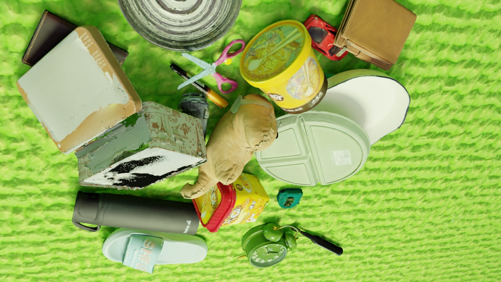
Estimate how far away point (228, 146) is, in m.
0.587
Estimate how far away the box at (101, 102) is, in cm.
54.8
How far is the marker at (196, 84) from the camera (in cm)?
61.4
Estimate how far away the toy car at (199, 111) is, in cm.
64.5
